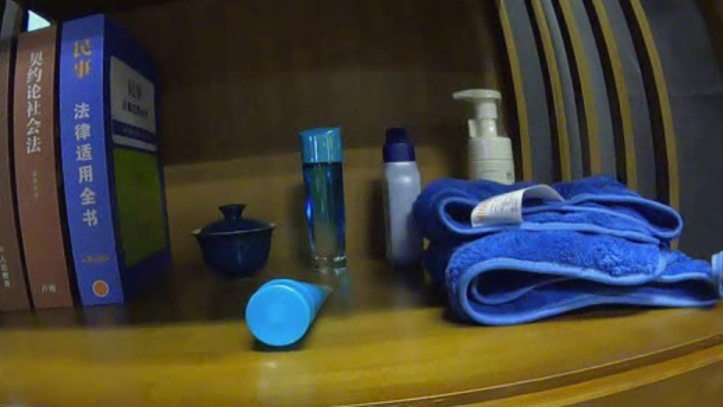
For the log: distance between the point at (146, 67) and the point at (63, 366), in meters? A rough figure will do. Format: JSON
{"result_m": 0.37}
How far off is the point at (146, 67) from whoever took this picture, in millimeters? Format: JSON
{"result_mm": 428}
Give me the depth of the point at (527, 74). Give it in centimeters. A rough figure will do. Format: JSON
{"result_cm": 51}
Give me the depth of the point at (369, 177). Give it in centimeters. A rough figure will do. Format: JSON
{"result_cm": 53}
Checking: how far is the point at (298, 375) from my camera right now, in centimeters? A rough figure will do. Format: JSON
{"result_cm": 17}
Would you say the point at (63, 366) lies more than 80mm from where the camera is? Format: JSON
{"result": true}
